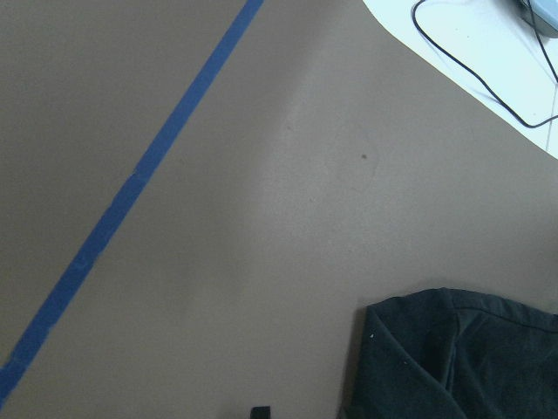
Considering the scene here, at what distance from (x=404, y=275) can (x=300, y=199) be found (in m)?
0.091

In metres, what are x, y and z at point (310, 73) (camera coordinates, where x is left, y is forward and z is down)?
(-0.022, 0.290, -0.099)

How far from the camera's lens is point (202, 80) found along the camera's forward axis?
25.6 cm

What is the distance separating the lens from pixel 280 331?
9.30 inches

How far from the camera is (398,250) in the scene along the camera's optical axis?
0.283 m

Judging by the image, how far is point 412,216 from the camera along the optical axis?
0.295 metres

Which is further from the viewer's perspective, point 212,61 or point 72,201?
point 212,61

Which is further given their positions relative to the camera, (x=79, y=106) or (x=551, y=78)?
(x=551, y=78)

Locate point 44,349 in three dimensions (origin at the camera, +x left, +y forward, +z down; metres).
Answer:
(0.111, 0.190, 0.065)

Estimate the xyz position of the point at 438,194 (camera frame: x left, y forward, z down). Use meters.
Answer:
(-0.122, 0.309, -0.013)

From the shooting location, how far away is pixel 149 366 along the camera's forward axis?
20.6 centimetres

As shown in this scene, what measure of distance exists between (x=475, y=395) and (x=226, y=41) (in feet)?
0.960

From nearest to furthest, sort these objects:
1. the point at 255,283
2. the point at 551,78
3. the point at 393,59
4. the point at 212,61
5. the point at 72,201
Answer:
the point at 72,201
the point at 255,283
the point at 212,61
the point at 393,59
the point at 551,78

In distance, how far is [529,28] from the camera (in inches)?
23.51

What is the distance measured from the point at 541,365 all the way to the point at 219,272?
10.13 inches

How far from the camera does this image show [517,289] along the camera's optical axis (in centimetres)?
31.8

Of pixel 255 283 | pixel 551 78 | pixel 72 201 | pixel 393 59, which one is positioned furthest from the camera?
pixel 551 78

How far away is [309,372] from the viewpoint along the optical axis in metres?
0.237

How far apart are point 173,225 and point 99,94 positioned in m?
0.085

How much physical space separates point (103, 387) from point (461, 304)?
23.0cm

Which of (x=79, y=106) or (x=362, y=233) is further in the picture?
(x=362, y=233)

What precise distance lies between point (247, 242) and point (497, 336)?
19.9 cm

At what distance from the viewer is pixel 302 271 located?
0.251 meters
